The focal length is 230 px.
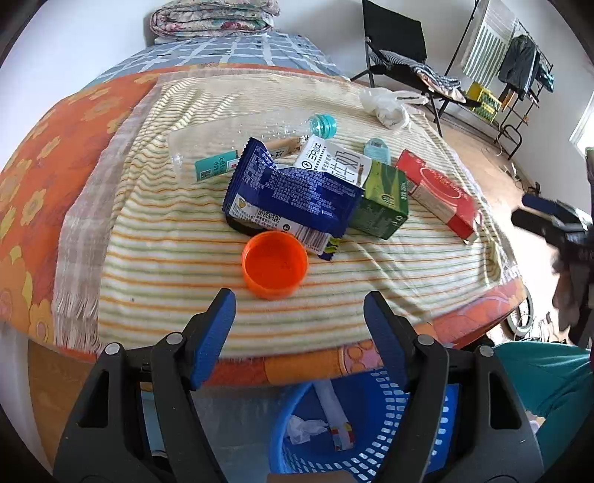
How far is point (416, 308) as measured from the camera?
18.2cm

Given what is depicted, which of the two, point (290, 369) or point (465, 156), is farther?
point (465, 156)

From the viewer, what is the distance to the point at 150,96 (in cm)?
29.3

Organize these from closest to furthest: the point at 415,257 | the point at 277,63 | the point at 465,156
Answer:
the point at 415,257 → the point at 277,63 → the point at 465,156

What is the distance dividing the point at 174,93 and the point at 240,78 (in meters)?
0.134

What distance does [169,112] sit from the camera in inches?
10.17

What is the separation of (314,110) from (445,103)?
1.690 metres

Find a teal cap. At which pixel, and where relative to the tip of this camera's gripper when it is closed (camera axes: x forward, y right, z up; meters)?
[323, 125], offset (0.113, 0.029, 0.162)

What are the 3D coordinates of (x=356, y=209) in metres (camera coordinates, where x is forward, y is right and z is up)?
(0.187, 0.049, 0.021)

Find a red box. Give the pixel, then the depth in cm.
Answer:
(438,193), 24.6 cm

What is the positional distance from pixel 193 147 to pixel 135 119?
20.8 cm

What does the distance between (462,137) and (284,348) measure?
6.959 ft

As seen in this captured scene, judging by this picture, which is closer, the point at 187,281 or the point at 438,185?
the point at 187,281

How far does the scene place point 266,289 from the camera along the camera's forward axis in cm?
14.5

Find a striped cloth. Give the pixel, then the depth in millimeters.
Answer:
[178,260], 160 millimeters

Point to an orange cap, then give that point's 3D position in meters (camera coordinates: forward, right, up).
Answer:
(274,268), at (0.171, -0.017, -0.026)

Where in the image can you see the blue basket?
[356, 431]

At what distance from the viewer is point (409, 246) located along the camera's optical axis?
0.219m

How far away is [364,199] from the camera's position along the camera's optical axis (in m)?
0.178

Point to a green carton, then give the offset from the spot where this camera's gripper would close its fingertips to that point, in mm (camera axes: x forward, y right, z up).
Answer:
(382,201), offset (50, 71, 63)

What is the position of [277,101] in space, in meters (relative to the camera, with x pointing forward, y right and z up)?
(0.321, -0.033, 0.213)

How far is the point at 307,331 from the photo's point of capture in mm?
157

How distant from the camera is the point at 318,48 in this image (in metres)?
1.337
